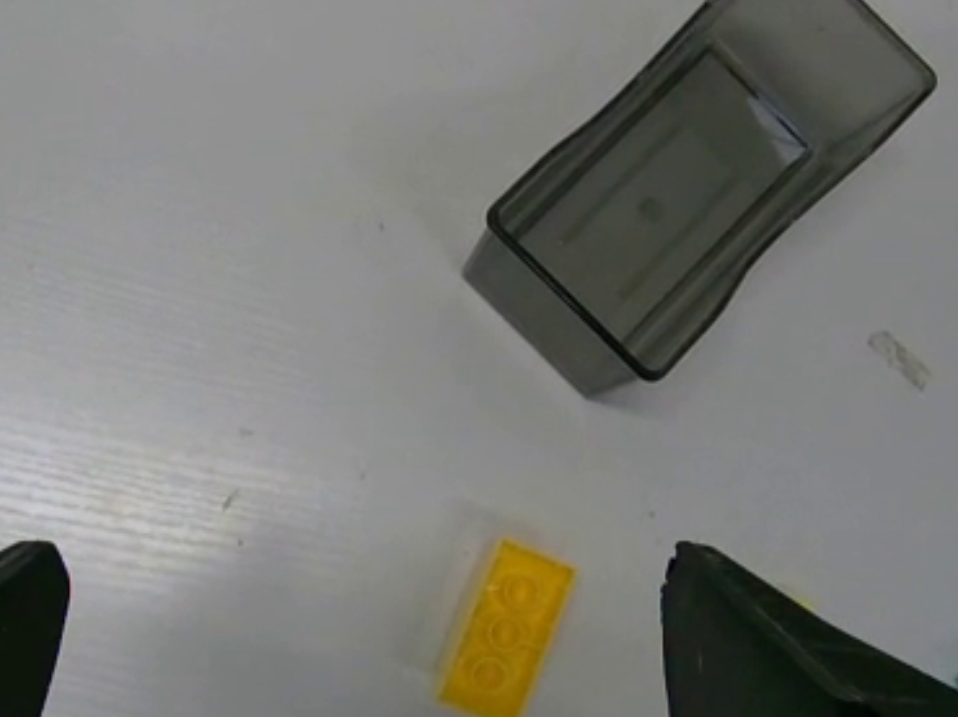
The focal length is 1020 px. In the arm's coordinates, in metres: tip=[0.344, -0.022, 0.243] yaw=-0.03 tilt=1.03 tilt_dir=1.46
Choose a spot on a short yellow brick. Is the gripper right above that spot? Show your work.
Short yellow brick: pixel (506, 627)
Where the gripper would land: (273, 592)
Gap right in the picture: about 0.082 m
Gap up in the picture: about -0.012 m
Picture right, in the arm's axes = (cos(yaw), sin(yaw)) = (cos(-0.03), sin(-0.03)) = (1.000, -0.030)
Picture up, in the arm's axes = (-sin(yaw), cos(yaw)) = (0.030, 1.000)
Move = gap right * picture right + gap up * picture up = 0.082 * (1.000, -0.030) + (-0.012) * (0.030, 1.000) = (0.082, -0.014) m
Target = tip + move = (0.344, -0.022) + (0.082, -0.014) = (0.426, -0.036) m
Distance to move = sqrt(0.082^2 + (-0.014)^2) = 0.083 m
Lined up (within 0.02 m)? 0.083 >= 0.02, so no
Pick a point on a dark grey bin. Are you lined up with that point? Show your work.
Dark grey bin: pixel (545, 280)
Where the gripper would land: (273, 592)
Gap right in the picture: about 0.084 m
Gap up in the picture: about 0.102 m
Picture right, in the arm's axes = (cos(yaw), sin(yaw)) = (cos(-0.03), sin(-0.03)) = (1.000, -0.030)
Picture up, in the arm's axes = (-sin(yaw), cos(yaw)) = (0.030, 1.000)
Move = gap right * picture right + gap up * picture up = 0.084 * (1.000, -0.030) + 0.102 * (0.030, 1.000) = (0.087, 0.099) m
Target = tip + move = (0.344, -0.022) + (0.087, 0.099) = (0.431, 0.077) m
Distance to move = sqrt(0.087^2 + 0.099^2) = 0.132 m
Lined up (within 0.02 m)? 0.132 >= 0.02, so no
